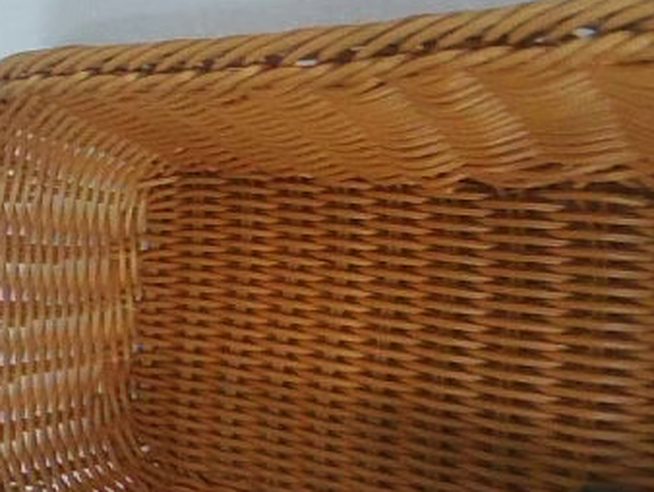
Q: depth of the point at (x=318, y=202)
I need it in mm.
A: Roughly 353 millimeters from the viewpoint.
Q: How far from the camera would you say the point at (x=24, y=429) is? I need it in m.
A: 0.37 meters from the camera.
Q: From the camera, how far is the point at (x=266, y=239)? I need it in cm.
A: Roughly 36 centimeters.
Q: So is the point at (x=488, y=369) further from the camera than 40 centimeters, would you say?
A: No
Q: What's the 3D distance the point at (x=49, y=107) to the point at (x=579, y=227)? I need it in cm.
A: approx 18 centimeters
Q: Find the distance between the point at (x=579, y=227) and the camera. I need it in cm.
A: About 30 centimeters from the camera.
